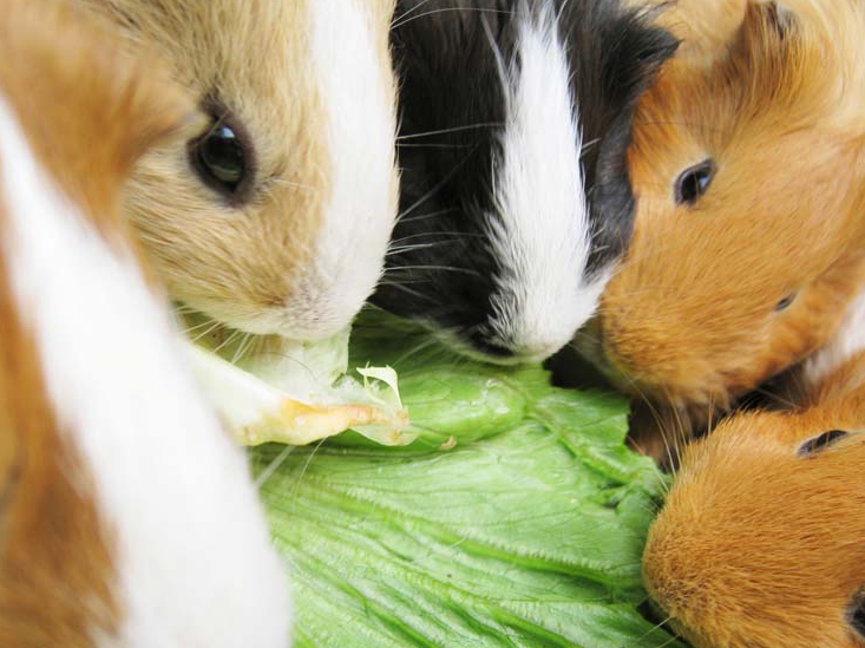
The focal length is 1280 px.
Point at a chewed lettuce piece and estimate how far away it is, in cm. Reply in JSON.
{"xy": [296, 391], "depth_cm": 26.6}
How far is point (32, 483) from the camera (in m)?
0.169
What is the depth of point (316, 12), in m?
0.234
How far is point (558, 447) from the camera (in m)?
0.301
